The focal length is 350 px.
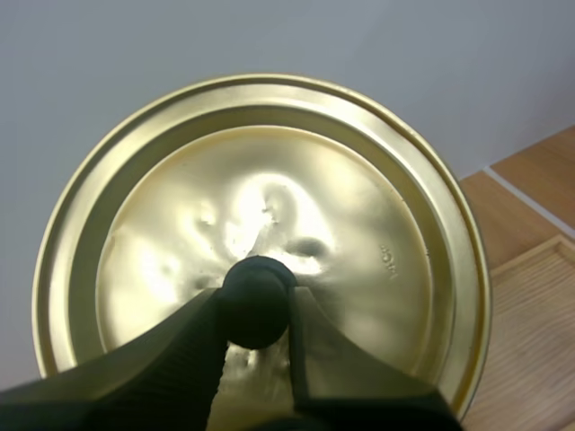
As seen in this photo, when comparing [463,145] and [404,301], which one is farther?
[463,145]

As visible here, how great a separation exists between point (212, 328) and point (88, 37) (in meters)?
0.217

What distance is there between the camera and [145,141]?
0.151 meters

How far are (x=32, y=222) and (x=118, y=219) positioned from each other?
196 mm

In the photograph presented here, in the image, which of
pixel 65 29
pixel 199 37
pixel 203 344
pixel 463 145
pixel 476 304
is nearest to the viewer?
pixel 203 344

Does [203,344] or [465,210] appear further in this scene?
[465,210]

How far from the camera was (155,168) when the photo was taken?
0.158m

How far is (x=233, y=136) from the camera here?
159 millimetres

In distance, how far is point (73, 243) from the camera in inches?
5.80

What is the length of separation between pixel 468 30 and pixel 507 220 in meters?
0.266

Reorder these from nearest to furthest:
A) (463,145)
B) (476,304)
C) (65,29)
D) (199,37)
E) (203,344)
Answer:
(203,344) < (476,304) < (65,29) < (199,37) < (463,145)

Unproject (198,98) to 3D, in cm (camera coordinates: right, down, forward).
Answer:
(-4.2, -5.1, 15.4)

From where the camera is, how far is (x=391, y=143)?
0.149 metres

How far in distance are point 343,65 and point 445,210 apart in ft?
0.728

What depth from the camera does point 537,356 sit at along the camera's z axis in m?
0.366

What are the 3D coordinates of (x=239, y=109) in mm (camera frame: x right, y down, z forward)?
(-24, -46, 154)

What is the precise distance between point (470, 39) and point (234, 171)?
0.339m

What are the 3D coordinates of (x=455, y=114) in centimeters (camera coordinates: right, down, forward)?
(20.3, -12.6, 43.5)

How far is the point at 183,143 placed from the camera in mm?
159

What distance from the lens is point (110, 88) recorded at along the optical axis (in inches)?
9.79

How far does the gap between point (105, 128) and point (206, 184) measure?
162 millimetres

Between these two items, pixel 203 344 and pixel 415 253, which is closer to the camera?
pixel 203 344

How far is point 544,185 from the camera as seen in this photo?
20.19 inches
